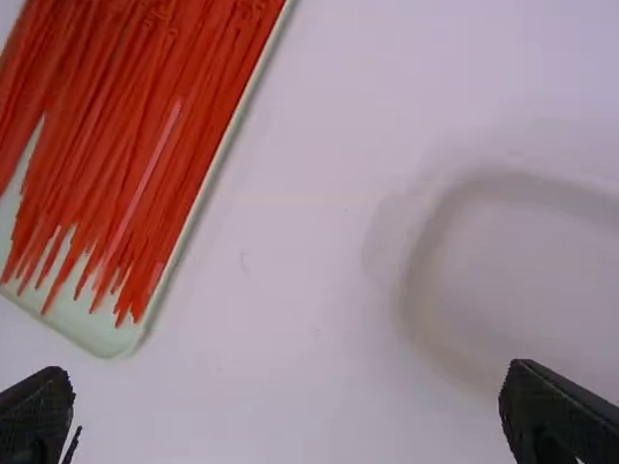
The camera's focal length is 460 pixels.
With the gripper as reference, the dish at (538,277) sits to the right.
The forward offset of the dish at (538,277) from the gripper's fingertips along the tool axis is 17 cm.
